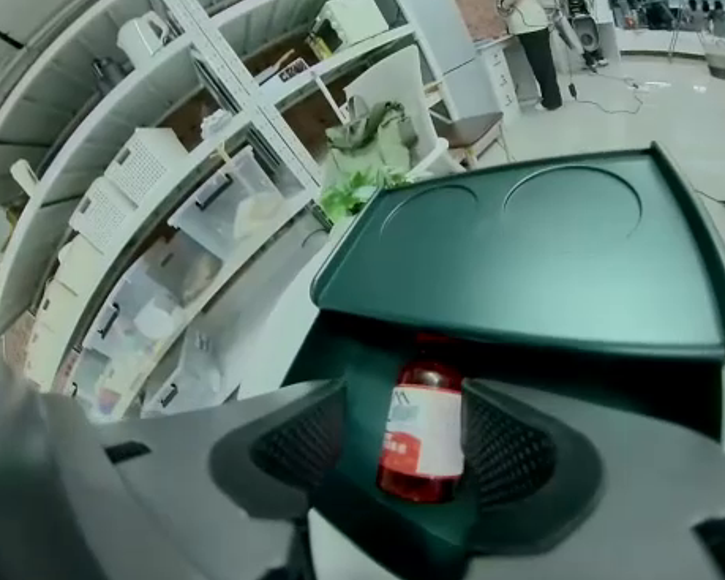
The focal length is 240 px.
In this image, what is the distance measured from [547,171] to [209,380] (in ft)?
4.938

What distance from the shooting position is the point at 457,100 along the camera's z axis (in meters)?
1.125

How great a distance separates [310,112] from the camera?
4.372 feet

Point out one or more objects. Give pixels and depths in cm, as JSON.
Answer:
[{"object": "dark green box", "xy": [528, 248], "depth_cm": 10.3}, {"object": "small red bottle", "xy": [420, 432], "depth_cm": 10.5}]

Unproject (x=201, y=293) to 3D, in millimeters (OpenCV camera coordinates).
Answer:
(-700, 27, 964)

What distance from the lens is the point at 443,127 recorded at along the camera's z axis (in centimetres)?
113.3

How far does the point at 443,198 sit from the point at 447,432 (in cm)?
15.9

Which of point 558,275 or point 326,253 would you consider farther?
point 326,253

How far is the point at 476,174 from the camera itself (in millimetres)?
160

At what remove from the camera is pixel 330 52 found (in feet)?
2.759

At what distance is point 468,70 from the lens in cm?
107.1

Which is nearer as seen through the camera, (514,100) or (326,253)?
(326,253)

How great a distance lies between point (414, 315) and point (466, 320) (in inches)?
1.15

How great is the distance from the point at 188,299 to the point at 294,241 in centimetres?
88.1

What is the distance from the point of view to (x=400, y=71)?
1.911 ft

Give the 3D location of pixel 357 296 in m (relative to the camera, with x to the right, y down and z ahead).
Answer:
(-0.003, 0.004, 0.162)

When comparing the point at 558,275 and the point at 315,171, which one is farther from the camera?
the point at 315,171

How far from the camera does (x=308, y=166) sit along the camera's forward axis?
95.6 cm
